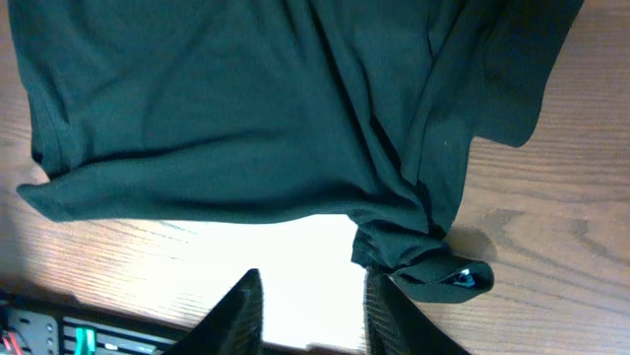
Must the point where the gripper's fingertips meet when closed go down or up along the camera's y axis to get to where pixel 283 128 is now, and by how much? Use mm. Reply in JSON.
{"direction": "up", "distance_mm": 83}

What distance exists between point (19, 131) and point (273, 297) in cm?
36.2

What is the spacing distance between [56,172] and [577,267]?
22.55 inches

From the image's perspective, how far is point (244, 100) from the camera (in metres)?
0.328

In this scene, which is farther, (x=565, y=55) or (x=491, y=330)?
(x=491, y=330)

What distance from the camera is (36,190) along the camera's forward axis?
1.204 feet

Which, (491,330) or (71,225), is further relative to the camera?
(71,225)

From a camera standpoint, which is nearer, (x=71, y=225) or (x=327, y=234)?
(x=327, y=234)

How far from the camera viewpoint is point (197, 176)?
349 mm

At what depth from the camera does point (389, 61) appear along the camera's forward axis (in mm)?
301

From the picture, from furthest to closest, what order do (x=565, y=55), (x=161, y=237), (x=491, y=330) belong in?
1. (x=161, y=237)
2. (x=491, y=330)
3. (x=565, y=55)

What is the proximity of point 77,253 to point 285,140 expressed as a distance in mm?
309

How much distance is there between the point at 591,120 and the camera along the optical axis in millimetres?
285

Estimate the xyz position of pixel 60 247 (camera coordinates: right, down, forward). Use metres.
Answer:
(-0.319, 0.090, 0.401)

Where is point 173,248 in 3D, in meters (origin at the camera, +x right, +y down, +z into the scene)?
(-0.163, 0.086, 0.375)

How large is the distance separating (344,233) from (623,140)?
26.8 cm

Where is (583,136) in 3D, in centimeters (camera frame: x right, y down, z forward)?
(24.8, -3.6, 28.9)

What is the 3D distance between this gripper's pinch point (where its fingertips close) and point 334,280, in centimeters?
27.0

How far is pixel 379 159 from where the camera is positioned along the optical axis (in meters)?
0.307

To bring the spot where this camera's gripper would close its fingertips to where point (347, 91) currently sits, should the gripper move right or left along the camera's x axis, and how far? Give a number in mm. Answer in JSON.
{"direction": "right", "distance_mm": 35}

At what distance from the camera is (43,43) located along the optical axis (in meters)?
0.353

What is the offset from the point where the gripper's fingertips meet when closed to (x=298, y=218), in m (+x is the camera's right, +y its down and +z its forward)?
(-0.014, 0.010, 0.242)

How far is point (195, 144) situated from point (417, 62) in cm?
24.0

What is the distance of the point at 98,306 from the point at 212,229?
0.199 metres

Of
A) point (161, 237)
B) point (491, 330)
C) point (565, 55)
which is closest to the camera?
point (565, 55)

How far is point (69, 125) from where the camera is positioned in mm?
358

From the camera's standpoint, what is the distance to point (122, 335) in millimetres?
385
